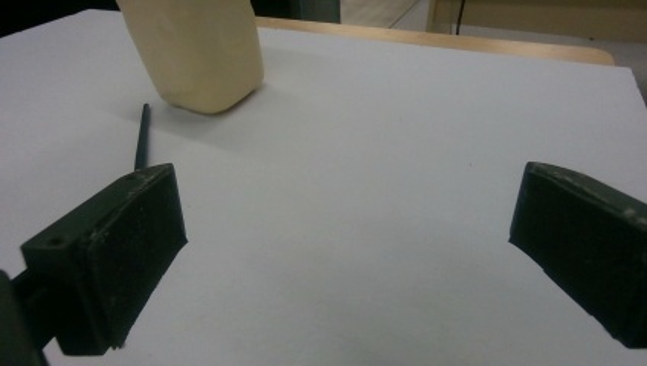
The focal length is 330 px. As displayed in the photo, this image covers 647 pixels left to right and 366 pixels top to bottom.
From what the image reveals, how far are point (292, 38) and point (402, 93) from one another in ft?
0.657

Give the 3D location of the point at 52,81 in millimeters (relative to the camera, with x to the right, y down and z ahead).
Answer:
(-317, -119, 386)

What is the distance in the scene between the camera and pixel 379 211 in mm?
198

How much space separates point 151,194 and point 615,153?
0.887ft

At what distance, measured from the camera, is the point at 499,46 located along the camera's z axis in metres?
0.420

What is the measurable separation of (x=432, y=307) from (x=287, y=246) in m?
0.081

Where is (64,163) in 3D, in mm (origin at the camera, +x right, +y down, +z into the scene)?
(-206, -15, 263)

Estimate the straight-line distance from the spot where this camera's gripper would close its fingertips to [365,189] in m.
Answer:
0.102

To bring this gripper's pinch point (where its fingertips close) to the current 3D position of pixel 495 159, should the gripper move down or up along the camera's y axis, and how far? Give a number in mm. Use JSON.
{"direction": "up", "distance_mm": 22}

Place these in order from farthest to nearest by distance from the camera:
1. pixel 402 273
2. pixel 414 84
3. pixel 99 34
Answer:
pixel 99 34 > pixel 414 84 > pixel 402 273

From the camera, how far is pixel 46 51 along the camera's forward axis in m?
0.470

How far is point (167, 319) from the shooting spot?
0.522ft

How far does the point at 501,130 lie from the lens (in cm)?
24.5

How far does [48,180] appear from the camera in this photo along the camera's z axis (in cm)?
24.8

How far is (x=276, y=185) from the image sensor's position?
223 mm

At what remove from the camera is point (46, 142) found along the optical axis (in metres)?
0.288

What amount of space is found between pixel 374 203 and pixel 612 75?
0.264m

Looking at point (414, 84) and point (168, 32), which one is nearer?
point (168, 32)

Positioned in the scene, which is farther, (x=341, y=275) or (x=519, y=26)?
(x=519, y=26)

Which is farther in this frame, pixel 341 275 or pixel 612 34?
pixel 612 34

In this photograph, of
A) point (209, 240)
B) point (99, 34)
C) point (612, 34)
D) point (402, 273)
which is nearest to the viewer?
point (402, 273)

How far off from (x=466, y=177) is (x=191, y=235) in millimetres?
174

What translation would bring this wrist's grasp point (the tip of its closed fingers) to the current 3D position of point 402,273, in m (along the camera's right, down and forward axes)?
(0.031, 0.039, 0.054)

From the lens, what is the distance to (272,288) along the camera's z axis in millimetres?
166

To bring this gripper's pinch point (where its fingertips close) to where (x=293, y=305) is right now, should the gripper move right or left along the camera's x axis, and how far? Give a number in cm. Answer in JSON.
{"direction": "left", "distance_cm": 2.3}

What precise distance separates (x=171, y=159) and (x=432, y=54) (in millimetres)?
286

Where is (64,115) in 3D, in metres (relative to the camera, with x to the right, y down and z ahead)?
(-0.253, -0.066, 0.323)
